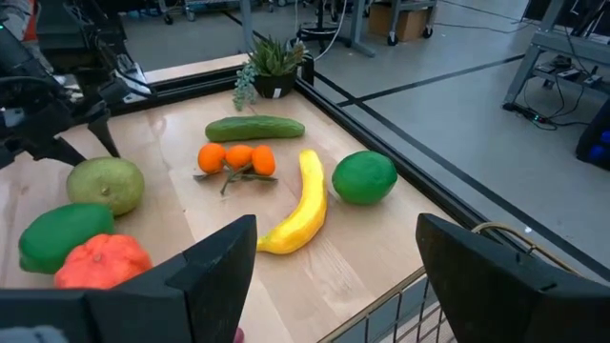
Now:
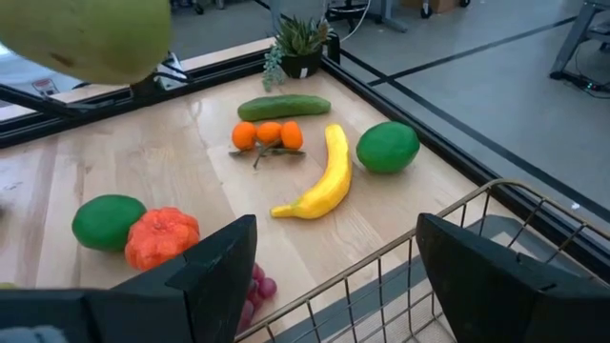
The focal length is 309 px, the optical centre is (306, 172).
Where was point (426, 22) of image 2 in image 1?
[392, 49]
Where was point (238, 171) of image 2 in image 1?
[204, 198]
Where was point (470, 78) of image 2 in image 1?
[433, 105]
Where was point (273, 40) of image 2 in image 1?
[245, 57]
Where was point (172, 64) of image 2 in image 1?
[136, 75]
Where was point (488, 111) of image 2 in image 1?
[449, 137]
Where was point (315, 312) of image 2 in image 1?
out of view
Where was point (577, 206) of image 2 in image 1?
[529, 230]
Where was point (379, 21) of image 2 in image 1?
[349, 45]
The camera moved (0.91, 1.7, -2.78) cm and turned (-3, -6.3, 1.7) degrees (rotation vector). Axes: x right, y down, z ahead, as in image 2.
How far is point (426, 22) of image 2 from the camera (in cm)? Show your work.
In image 1: (392, 49)
Lens distortion: small
Without the rotation = (392, 49) rotated by (3, 6.3, -1.7) degrees = (428, 22)
Shift in x = 428 − 426 = 2 px, too small to triangulate
Depth ≈ 310.2 cm
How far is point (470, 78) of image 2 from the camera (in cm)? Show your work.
In image 1: (433, 105)
Lens distortion: small
Without the rotation = (433, 105) rotated by (3, 6.3, -1.7) degrees = (474, 79)
Shift in x = 474 − 470 = 4 px, too small to triangulate
Depth ≈ 224.9 cm
